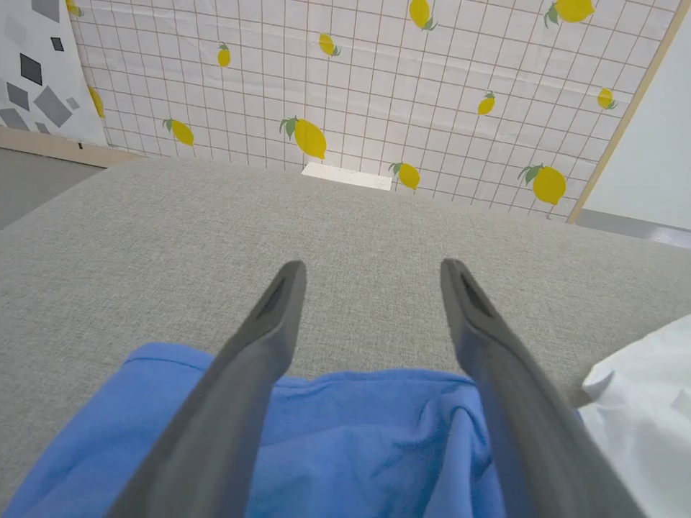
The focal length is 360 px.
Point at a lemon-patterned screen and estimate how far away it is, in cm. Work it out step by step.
Pixel: (368, 86)
Edges: (104, 111), (633, 111)
Span in pixels = 633 - 104 = 529 px
Actual span: about 126.5 cm
Depth = focal length * actual span / span in pixels = 360 * 126.5 / 529 = 86.1 cm
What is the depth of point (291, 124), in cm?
87.2
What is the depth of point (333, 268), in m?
0.260
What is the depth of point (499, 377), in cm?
8.8
